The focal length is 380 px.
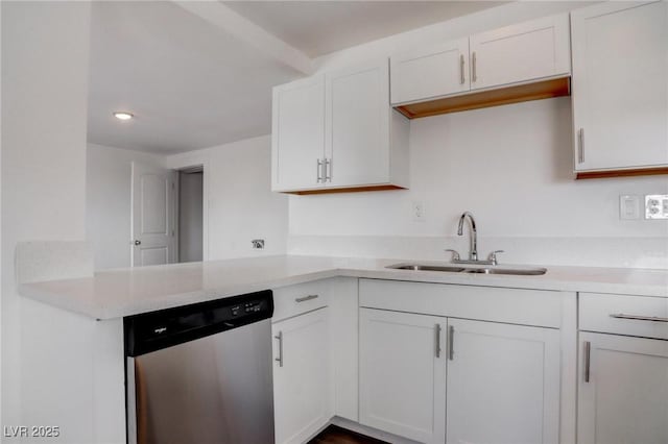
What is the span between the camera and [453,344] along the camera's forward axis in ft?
5.24

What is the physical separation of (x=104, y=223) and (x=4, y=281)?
4.03 m

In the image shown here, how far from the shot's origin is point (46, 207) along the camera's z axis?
4.28 feet

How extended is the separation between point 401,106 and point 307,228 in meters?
1.10

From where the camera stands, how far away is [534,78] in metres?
1.72

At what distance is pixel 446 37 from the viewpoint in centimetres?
219

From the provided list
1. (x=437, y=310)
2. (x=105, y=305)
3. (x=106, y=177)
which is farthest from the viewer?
(x=106, y=177)

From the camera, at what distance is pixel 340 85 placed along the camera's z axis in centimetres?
224

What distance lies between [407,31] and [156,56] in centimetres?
156

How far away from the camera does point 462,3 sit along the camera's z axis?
2.03 metres

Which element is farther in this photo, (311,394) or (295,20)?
(295,20)

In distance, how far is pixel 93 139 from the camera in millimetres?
4449

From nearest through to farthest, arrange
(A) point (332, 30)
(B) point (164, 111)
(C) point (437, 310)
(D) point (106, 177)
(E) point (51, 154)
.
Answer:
1. (E) point (51, 154)
2. (C) point (437, 310)
3. (A) point (332, 30)
4. (B) point (164, 111)
5. (D) point (106, 177)

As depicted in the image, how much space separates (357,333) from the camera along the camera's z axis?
185 centimetres

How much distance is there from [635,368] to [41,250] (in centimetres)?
207

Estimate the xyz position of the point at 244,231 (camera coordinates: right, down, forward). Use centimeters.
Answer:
(-109, 12, 463)

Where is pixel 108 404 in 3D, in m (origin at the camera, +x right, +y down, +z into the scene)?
(-0.60, 0.49, 1.00)

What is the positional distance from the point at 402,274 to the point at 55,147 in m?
1.42

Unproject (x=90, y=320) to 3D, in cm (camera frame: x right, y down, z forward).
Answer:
(-64, 26, 99)

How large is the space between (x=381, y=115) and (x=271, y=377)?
57.2 inches

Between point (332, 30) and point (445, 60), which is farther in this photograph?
point (332, 30)

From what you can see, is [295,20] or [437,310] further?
[295,20]

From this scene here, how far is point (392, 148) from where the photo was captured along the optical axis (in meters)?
2.11
